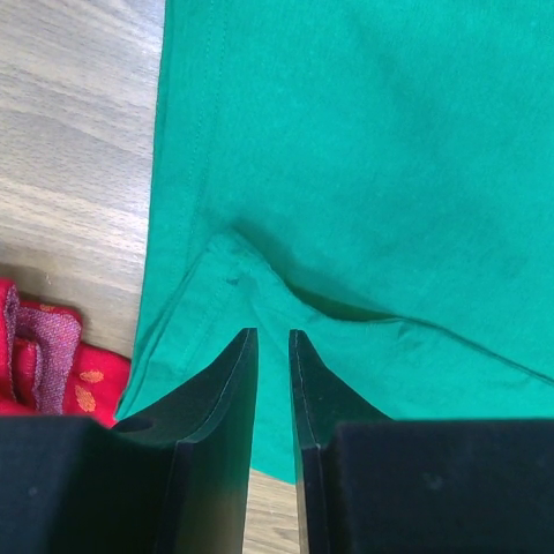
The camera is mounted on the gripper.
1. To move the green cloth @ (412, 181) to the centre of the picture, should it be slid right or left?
left
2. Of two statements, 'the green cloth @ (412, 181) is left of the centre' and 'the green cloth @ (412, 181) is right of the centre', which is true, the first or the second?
the second
